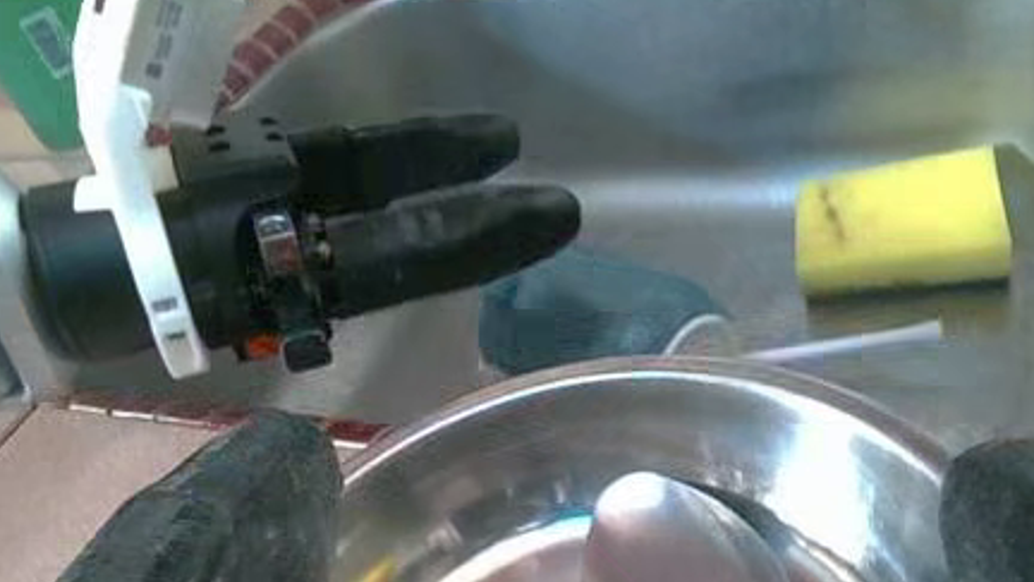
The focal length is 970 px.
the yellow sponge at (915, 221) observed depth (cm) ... 44.2
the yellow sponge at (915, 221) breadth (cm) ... 9.0
